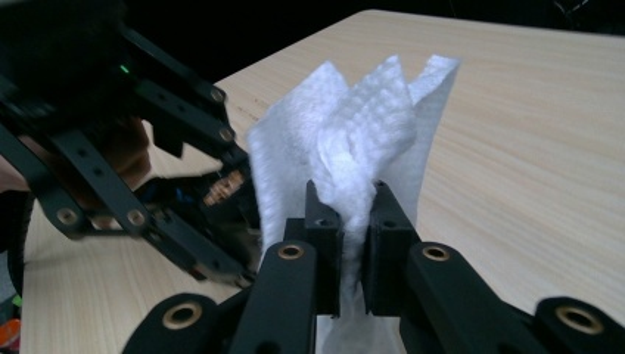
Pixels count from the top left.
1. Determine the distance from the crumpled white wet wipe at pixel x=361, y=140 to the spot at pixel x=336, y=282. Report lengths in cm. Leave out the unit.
4.0
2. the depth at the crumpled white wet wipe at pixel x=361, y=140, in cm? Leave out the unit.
9.2
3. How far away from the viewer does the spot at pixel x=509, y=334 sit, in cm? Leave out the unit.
4.7
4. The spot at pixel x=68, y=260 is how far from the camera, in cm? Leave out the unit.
27.6
